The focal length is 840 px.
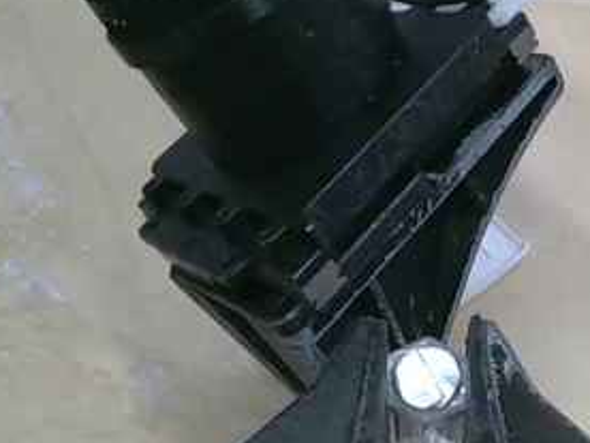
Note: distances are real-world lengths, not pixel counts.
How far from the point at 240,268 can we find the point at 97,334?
5.06 inches

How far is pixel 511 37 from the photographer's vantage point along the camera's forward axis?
0.20 meters

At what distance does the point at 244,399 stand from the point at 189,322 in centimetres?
3.5

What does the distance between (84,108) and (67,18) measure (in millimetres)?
54

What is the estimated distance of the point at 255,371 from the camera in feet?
0.93

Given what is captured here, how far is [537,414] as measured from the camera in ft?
0.32

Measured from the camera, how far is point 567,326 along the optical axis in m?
0.28

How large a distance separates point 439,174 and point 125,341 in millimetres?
143

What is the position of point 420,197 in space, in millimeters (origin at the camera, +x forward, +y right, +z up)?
(190, 29, 5)

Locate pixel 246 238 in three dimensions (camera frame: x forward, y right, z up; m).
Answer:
(0.187, -0.010, -0.004)

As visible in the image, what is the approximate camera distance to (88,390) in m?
0.28

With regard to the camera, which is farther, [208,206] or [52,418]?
[52,418]

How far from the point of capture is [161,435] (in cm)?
27.3

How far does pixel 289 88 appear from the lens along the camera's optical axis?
0.18m

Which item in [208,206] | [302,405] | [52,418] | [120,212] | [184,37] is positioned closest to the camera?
[302,405]

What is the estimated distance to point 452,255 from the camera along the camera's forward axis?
0.22 metres

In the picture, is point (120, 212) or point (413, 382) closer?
point (413, 382)

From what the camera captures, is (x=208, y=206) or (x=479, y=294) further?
(x=479, y=294)

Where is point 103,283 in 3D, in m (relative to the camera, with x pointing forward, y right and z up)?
(0.307, -0.065, -0.022)

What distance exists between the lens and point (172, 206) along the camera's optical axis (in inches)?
8.63

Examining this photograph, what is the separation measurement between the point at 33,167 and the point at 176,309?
0.09 meters

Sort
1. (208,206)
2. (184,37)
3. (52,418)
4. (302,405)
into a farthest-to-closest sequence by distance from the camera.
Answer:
(52,418), (208,206), (184,37), (302,405)

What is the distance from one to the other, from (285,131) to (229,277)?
0.110 feet
